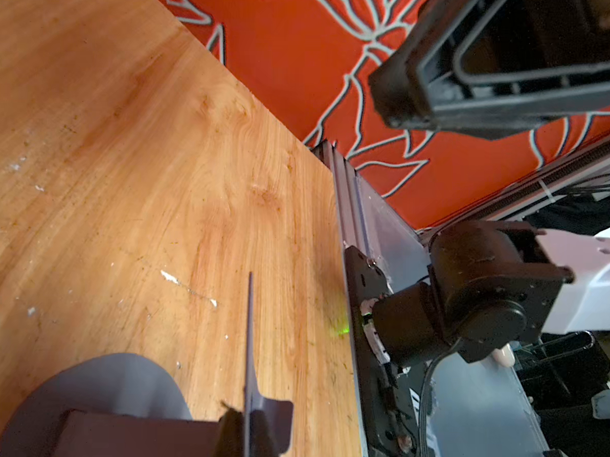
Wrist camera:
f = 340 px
In the depth comparison of the surface at [331, 223] and the surface at [35, 236], the closer one is the surface at [35, 236].
Measured from the camera, the surface at [543, 325] is 31.2 centimetres away.
From the camera's viewpoint, the farther of the surface at [375, 447] and the surface at [537, 177] is the surface at [537, 177].
In this image, the depth of the surface at [248, 229] is roughly 28.1 centimetres.
The surface at [133, 75] appears at a camera distance of 25.8 centimetres.
